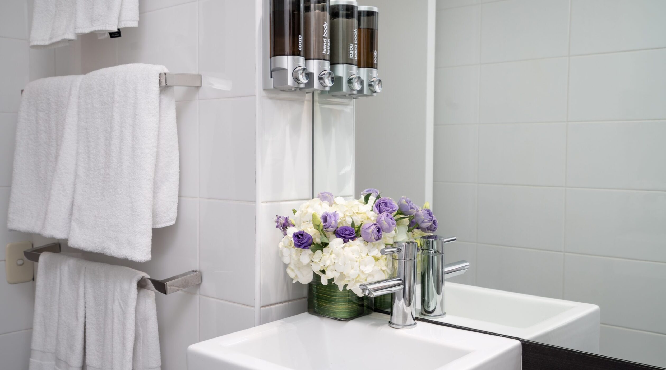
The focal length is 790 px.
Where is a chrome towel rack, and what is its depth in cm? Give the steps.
Position in the image: (143, 283)
Endpoints: (23, 251), (199, 283)
Apparent span = √((199 - 23)² + (283 - 251)²) = 179 px
Real span ≈ 30.6 cm
Depth = focal length × real span / apparent span = 790 × 30.6 / 179 = 135.1 cm
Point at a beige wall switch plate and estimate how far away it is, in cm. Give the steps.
Position in the image: (18, 263)
Endpoints: (17, 241), (18, 282)
Apparent span = √((18 - 17)² + (282 - 241)²) = 41 px
Real span ≈ 8.7 cm
Depth = focal length × real span / apparent span = 790 × 8.7 / 41 = 167.6 cm
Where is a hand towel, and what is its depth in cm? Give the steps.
Position in the image: (124, 161)
Endpoints: (117, 257), (132, 65)
Apparent span = √((132 - 117)² + (257 - 65)²) = 193 px
Real span ≈ 33.2 cm
Depth = focal length × real span / apparent span = 790 × 33.2 / 193 = 135.9 cm
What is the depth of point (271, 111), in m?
1.299
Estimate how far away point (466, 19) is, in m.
1.238
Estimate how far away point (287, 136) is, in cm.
133.0
